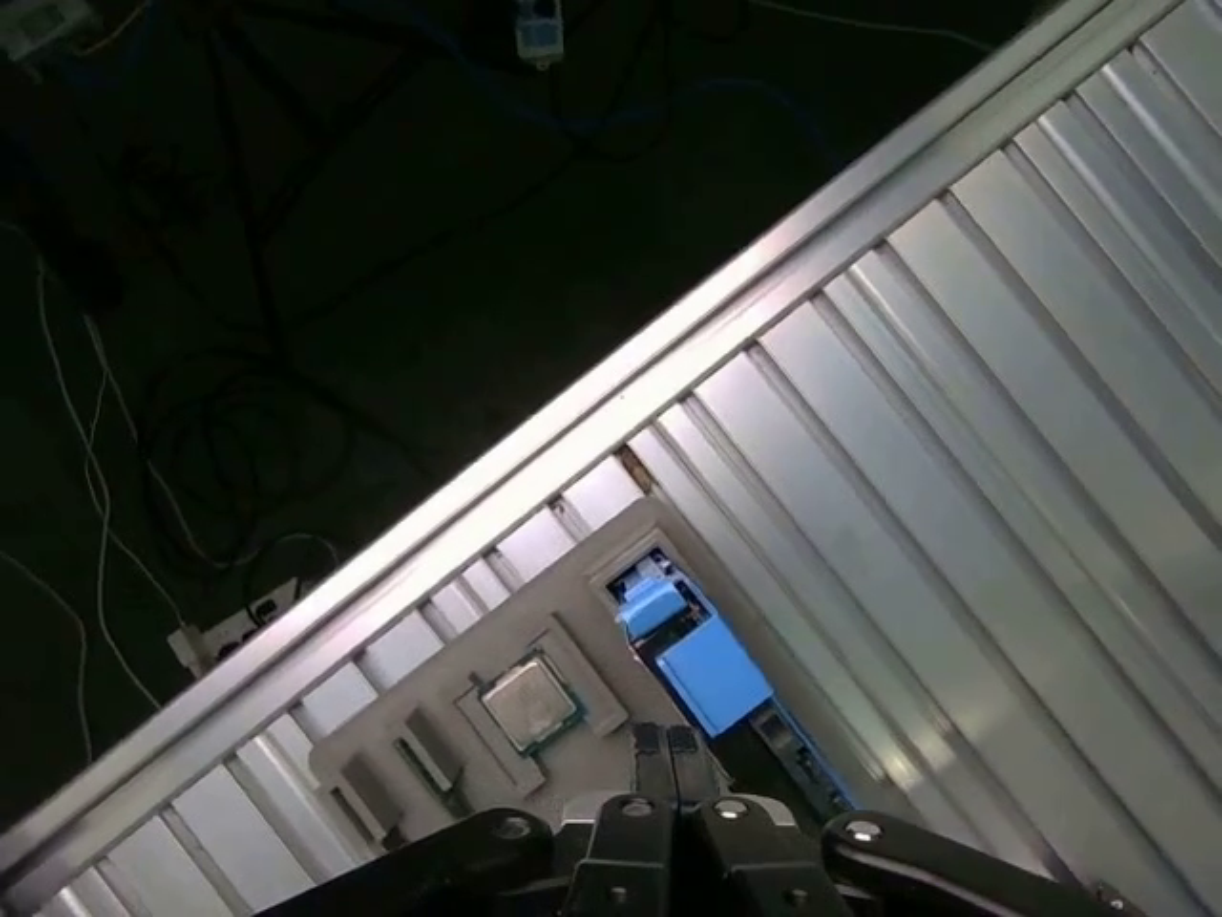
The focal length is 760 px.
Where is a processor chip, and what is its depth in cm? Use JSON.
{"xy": [527, 702], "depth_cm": 34.0}
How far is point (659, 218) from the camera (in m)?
1.20
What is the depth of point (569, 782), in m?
0.35
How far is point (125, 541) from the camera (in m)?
1.20
